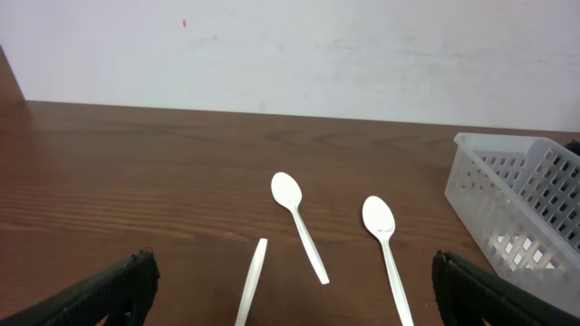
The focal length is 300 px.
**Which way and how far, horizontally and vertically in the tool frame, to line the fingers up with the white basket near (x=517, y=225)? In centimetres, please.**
Right 20.7 centimetres, then down 9.6 centimetres.

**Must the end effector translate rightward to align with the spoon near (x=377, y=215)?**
Yes.

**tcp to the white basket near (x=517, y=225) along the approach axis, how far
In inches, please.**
About 5.7 inches.

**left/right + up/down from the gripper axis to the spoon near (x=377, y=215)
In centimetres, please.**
Right 10.3 centimetres, then down 14.1 centimetres.

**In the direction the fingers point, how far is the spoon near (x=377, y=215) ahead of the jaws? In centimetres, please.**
About 22.0 centimetres.

